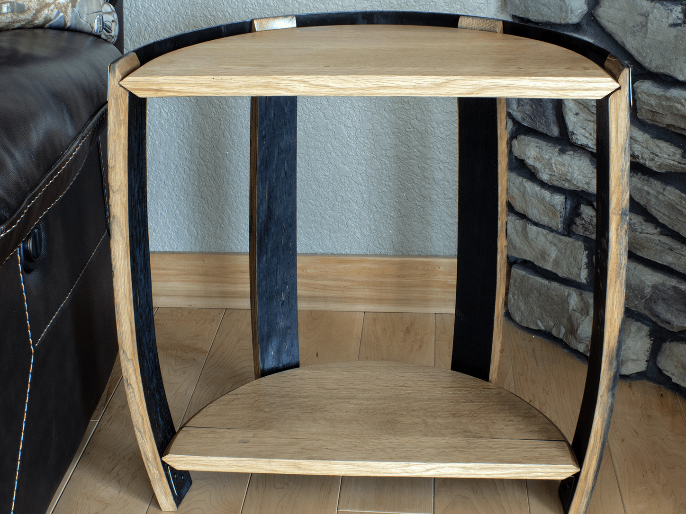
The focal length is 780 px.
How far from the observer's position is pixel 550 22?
1.23 m

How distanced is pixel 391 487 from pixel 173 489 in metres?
0.29

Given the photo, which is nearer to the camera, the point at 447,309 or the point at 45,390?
the point at 45,390

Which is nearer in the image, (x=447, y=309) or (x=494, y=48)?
(x=494, y=48)

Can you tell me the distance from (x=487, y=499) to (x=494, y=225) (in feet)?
1.18

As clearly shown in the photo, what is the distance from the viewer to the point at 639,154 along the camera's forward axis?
1.15 meters

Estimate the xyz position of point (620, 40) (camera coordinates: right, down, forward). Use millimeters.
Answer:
(402, -314, 1144)

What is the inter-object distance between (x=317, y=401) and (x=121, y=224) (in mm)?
368

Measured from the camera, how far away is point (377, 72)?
73cm

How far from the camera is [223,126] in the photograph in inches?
55.8

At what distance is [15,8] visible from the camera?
95cm

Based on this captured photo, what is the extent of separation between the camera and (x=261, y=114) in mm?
1027

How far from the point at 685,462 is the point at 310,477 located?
0.52 metres

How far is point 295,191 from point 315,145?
0.34 meters

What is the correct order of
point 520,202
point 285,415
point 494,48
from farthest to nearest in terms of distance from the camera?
1. point 520,202
2. point 285,415
3. point 494,48

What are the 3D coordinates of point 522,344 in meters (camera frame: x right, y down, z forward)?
(0.32, 0.15, 1.38)

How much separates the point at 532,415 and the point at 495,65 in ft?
1.53

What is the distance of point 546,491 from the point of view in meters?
1.03

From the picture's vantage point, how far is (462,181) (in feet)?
3.55

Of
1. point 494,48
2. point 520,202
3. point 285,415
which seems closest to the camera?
point 494,48

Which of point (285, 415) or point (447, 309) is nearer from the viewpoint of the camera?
point (285, 415)

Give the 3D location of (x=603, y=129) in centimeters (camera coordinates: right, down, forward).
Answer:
(26, -13, 79)

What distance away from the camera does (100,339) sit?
3.47 ft
